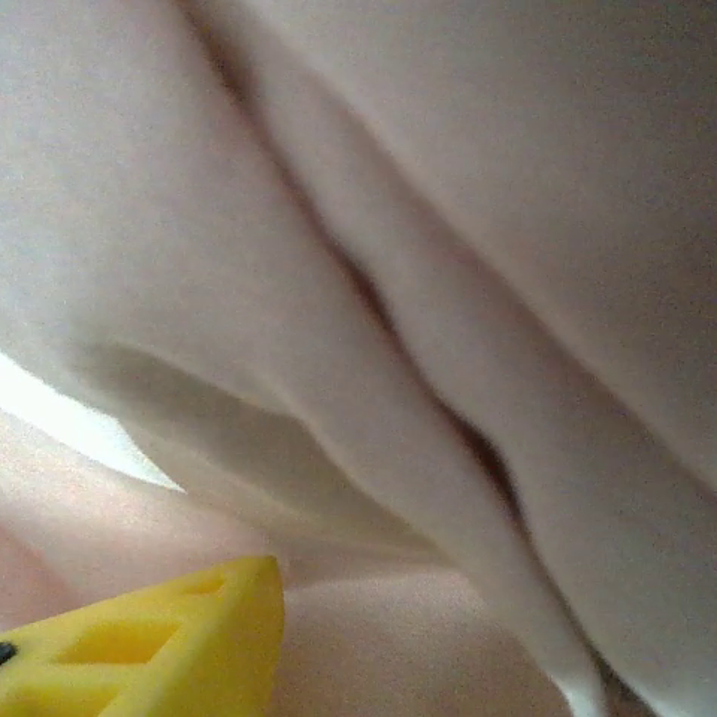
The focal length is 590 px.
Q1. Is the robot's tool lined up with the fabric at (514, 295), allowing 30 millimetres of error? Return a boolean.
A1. False

